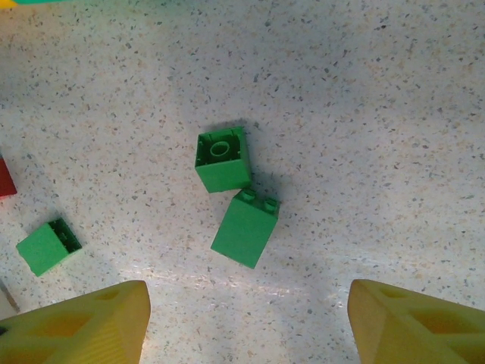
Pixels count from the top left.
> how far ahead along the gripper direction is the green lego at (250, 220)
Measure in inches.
3.6in ahead.
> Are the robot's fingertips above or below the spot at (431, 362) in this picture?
In the picture, the robot's fingertips are above the spot at (431, 362).
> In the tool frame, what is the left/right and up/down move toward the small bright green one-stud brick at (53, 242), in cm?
Shift 15.2cm to the left and 7.1cm down.
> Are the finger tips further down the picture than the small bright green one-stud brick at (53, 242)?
Yes.
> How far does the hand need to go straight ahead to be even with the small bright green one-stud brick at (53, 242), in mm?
Looks like 119mm.
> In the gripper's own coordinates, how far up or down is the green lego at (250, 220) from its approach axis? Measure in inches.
It's 1.2in down.
